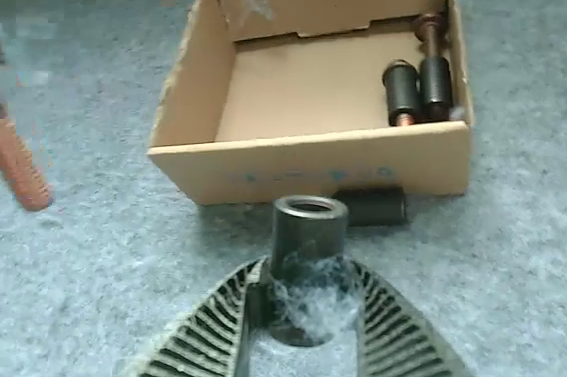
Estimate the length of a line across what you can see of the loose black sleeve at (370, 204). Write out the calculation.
True size ≈ 1.8 cm
Opposite edges: (369, 188), (372, 225)
Size in pixels = √((372 − 369)² + (225 − 188)²) = 37 px
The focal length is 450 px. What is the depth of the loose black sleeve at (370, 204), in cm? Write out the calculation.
Depth = focal length × true size / size in pixels = 450 × 1.8 / 37 = 21.9 cm
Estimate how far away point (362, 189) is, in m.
0.224
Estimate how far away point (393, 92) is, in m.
0.243
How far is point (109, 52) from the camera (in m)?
0.372
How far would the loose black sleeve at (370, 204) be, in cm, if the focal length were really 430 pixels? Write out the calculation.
Depth = focal length × true size / size in pixels = 430 × 1.8 / 37 = 20.9 cm
